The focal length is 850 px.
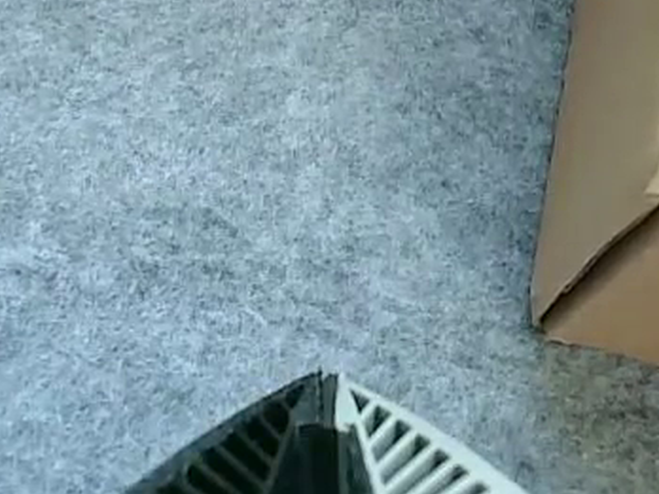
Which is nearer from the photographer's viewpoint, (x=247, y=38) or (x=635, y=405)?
(x=635, y=405)

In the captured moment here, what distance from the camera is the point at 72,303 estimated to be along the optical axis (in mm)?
172

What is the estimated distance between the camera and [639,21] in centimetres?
14.8

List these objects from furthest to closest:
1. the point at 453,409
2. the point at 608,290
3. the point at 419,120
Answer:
the point at 419,120, the point at 453,409, the point at 608,290

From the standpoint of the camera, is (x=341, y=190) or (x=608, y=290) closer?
(x=608, y=290)

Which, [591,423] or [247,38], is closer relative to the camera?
[591,423]

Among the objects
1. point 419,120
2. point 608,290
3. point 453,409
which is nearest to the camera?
point 608,290

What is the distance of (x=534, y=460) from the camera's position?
0.545 feet

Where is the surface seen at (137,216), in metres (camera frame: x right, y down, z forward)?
(-0.040, -0.006, 0.180)

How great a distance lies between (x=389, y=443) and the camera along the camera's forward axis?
112mm

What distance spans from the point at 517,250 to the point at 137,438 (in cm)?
8.7

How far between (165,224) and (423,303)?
0.056 meters

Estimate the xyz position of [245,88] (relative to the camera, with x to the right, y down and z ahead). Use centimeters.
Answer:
(-1.9, -3.6, 19.4)

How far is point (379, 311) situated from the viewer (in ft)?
0.577

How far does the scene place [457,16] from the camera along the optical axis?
20.6 cm

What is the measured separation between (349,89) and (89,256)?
68 millimetres

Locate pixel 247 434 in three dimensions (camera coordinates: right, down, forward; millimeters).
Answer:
(-11, 25, 115)

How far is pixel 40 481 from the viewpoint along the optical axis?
15.7cm

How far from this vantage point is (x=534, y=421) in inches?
6.67

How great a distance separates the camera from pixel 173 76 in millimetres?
193

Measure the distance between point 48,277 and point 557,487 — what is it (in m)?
0.109

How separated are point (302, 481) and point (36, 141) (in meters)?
0.104

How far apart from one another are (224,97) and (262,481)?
0.108m
